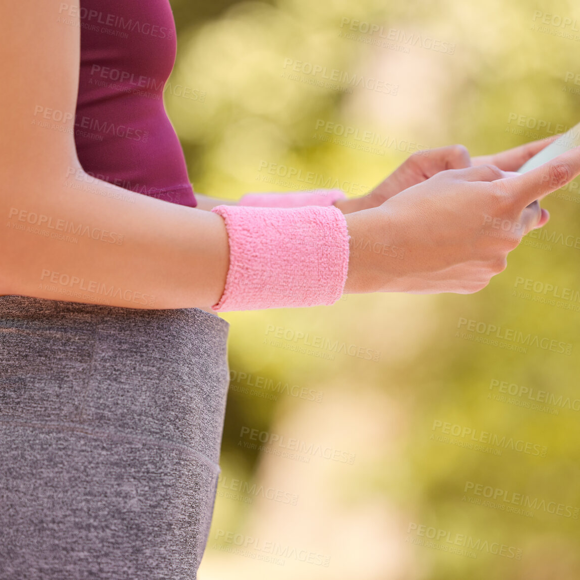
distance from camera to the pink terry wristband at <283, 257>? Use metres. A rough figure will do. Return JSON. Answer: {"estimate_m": 0.41}
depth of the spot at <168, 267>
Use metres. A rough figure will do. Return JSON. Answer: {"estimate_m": 0.39}
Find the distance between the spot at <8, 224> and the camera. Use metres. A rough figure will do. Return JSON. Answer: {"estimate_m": 0.38}
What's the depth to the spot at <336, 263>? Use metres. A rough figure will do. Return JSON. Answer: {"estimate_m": 0.42}
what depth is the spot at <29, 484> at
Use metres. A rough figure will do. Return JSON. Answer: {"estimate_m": 0.40}
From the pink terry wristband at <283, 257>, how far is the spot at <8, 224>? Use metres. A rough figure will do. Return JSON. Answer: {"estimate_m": 0.14}
